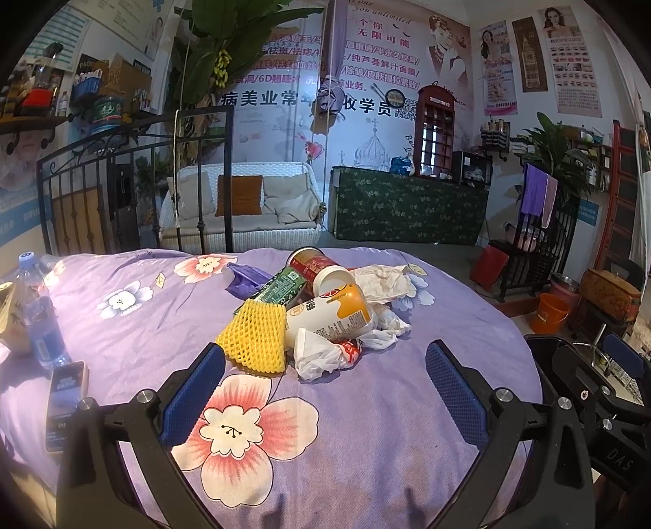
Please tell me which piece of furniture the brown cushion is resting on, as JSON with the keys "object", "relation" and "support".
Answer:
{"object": "brown cushion", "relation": "on", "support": "white sofa"}
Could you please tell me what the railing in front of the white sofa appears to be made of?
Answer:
The railing appears to be made of dark metal.
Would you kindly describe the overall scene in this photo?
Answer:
A cloth-covered round table stands in the foreground with a pile of cans, crumpled wrappers and other discarded items in the middle, and dark gripper jaws reach in from the bottom edge. Behind it is a cluttered room with a sofa, potted plants, shelves and posters on the walls. Large Chinese lettering decorates the back wall.
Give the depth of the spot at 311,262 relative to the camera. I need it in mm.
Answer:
Approximately 410 mm.
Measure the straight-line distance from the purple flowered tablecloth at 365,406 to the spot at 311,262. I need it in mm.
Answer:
Approximately 246 mm.
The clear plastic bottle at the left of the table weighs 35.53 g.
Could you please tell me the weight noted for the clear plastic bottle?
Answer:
35.53 g
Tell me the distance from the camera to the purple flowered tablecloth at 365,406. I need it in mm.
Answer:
Approximately 235 mm.
